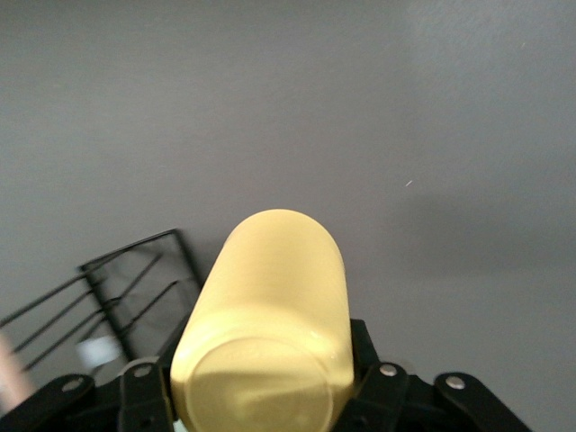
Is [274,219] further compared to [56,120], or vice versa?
[56,120]

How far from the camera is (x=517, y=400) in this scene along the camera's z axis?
39.0 centimetres

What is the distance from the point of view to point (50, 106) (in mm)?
371

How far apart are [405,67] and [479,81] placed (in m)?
0.068

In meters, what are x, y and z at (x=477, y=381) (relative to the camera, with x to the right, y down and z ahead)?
(0.056, 0.049, 0.104)

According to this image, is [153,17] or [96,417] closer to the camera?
[96,417]

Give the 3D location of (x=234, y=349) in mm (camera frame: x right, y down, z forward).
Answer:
(-16, 39, 102)

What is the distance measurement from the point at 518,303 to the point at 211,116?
1.226 ft

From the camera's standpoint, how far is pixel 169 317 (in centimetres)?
41.8

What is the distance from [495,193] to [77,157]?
17.30 inches

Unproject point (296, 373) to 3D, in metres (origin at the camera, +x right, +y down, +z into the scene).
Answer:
(0.002, 0.047, 0.104)

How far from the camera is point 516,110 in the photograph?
12.49 inches

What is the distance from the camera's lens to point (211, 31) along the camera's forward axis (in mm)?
332

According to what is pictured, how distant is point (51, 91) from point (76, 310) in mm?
259

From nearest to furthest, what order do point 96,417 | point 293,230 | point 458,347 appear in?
point 96,417 < point 293,230 < point 458,347

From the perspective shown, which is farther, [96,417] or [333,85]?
[333,85]

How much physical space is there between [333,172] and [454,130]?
12.0cm

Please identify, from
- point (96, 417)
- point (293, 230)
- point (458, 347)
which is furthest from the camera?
point (458, 347)

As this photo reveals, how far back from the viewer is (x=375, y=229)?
36.1 cm

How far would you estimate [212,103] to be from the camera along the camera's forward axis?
349 mm

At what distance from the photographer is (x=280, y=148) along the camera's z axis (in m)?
0.352

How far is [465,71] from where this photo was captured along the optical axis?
0.314 m
